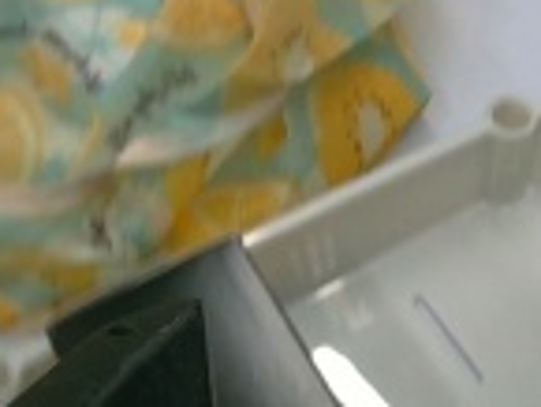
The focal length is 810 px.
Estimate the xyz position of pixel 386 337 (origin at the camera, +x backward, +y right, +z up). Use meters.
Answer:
(-0.243, 0.035, -0.041)

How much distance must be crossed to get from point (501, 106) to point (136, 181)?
0.11 m

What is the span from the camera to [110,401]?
3.09 inches

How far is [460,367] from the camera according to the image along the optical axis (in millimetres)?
234

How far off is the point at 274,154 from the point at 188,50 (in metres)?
0.04

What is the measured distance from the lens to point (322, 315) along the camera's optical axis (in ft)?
0.82

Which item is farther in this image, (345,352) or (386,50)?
(386,50)

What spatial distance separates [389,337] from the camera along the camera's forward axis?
24.3 cm

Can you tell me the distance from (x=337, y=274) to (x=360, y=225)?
1.9cm

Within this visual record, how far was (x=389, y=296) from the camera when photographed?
0.25 m

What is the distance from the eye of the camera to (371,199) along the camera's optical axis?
24.1 cm

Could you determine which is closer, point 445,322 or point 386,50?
point 445,322

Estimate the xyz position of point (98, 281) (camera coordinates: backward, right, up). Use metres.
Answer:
(-0.243, -0.046, -0.023)

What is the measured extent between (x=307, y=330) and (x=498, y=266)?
6.3 cm

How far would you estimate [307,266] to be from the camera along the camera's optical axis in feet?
0.81

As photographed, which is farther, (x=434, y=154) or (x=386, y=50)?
(x=386, y=50)

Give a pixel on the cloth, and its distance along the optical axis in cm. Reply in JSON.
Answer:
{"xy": [24, 9], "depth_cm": 34.6}

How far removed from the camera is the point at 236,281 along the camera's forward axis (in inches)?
7.19
